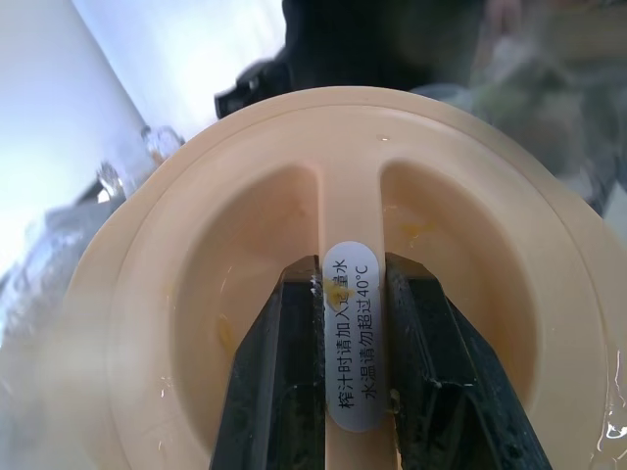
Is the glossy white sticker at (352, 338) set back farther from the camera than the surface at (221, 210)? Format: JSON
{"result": false}
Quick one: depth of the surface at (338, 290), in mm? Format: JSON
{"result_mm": 85}
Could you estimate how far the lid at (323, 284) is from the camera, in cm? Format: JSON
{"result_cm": 8.6}
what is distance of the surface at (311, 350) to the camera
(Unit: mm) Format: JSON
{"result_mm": 65}
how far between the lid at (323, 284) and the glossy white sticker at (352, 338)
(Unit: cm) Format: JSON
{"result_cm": 1.3}
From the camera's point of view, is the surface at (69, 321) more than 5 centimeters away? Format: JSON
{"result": true}
